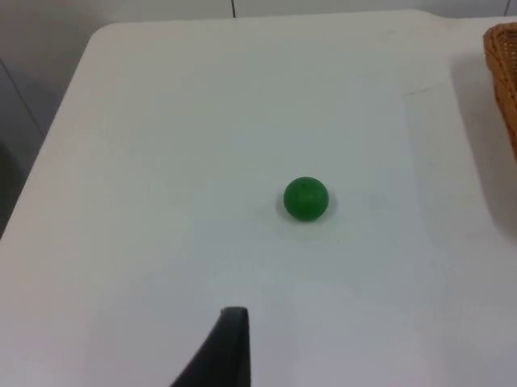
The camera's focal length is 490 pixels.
The real-world width of the ball located at (306, 199) is close to 4 cm.
The ball located at (306, 199) sits 47 cm from the camera.
